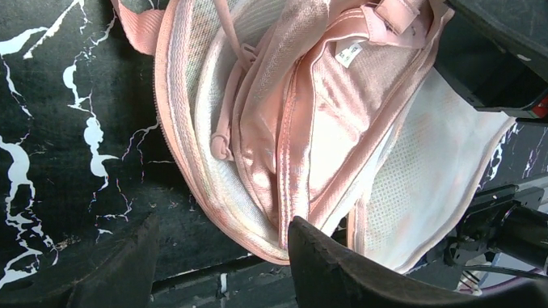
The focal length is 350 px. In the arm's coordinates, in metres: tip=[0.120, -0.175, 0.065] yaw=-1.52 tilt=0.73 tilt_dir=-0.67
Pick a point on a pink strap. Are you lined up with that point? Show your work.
Pink strap: at (141, 23)
Where the gripper would land if it went straight down: (200, 204)
Gap right in the picture: about -0.016 m
Gap up in the picture: about 0.080 m
Picture right, in the arm's axes = (cos(yaw), sin(yaw)) = (cos(-1.52), sin(-1.52)) = (0.051, -0.999)
Picture up, in the arm's axes = (-sin(yaw), cos(yaw)) = (0.999, 0.051)
Move = gap right * picture right + gap up * picture up = -0.016 * (0.051, -0.999) + 0.080 * (0.999, 0.051) = (0.079, 0.020) m
Goal = tip + move = (0.120, -0.175) + (0.079, 0.020) = (0.199, -0.155) m
Distance to move = sqrt(0.079^2 + 0.020^2) = 0.081 m
Lined up (within 0.02 m)? 0.081 >= 0.02, so no
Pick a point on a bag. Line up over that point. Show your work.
Bag: at (294, 62)
Where the gripper would land if it went straight down: (200, 204)
Gap right in the picture: about 0.045 m
Gap up in the picture: about 0.064 m
Picture right, in the arm's axes = (cos(yaw), sin(yaw)) = (cos(-1.52), sin(-1.52)) = (0.051, -0.999)
Picture up, in the arm's axes = (-sin(yaw), cos(yaw)) = (0.999, 0.051)
Move = gap right * picture right + gap up * picture up = 0.045 * (0.051, -0.999) + 0.064 * (0.999, 0.051) = (0.066, -0.042) m
Goal = tip + move = (0.120, -0.175) + (0.066, -0.042) = (0.186, -0.217) m
Distance to move = sqrt(0.066^2 + (-0.042)^2) = 0.078 m
Lined up before moving (within 0.02 m)? 0.078 >= 0.02, so no
